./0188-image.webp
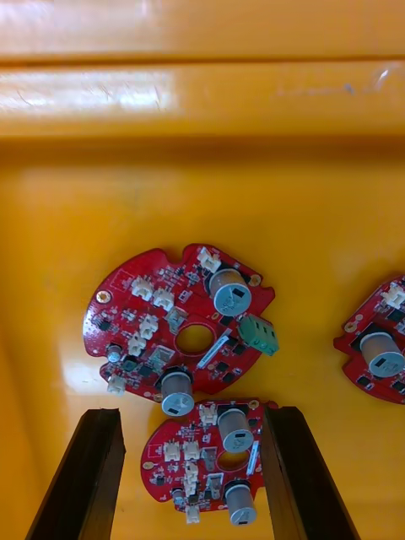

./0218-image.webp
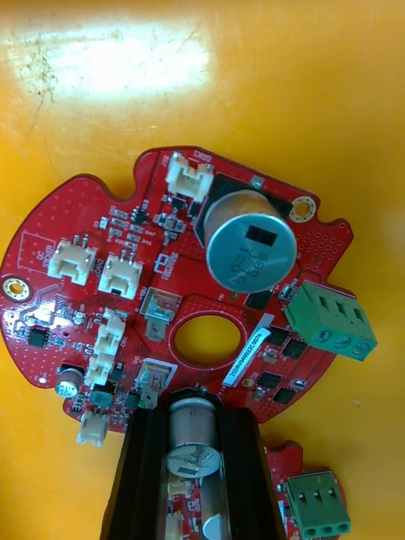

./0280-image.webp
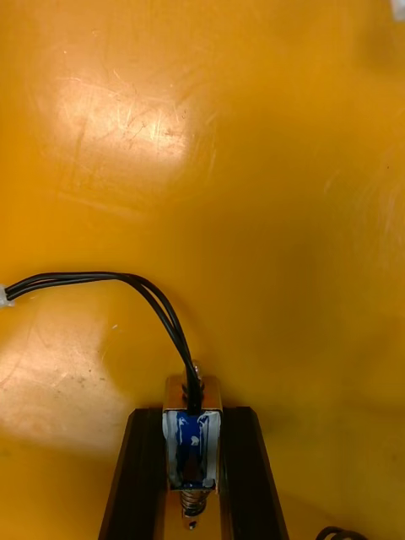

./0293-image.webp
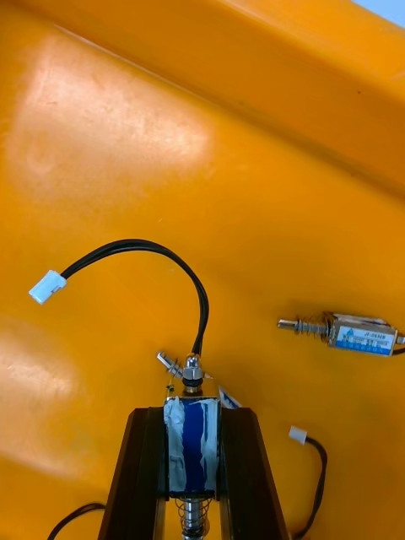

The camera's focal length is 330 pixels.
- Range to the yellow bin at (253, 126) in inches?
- 5.9 inches
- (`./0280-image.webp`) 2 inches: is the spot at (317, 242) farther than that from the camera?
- Yep
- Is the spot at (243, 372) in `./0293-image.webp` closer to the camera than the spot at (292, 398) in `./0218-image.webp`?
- Nope
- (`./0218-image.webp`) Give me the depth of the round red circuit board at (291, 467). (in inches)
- 4.4 inches
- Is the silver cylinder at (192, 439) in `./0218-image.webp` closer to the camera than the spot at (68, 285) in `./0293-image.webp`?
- Yep
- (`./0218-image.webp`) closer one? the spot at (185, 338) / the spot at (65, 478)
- The spot at (185, 338)
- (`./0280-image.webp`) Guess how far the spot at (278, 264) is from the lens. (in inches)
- 3.4 inches
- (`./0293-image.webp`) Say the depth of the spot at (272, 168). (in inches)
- 6.1 inches
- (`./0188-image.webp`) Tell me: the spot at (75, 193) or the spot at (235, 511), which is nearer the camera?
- The spot at (75, 193)
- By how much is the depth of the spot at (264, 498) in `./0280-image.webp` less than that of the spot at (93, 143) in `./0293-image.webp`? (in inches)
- 3.3 inches
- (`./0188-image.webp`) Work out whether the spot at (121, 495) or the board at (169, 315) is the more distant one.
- The spot at (121, 495)
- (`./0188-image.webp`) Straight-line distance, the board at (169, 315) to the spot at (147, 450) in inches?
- 3.3 inches
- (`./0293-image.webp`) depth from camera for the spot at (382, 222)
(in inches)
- 6.2 inches
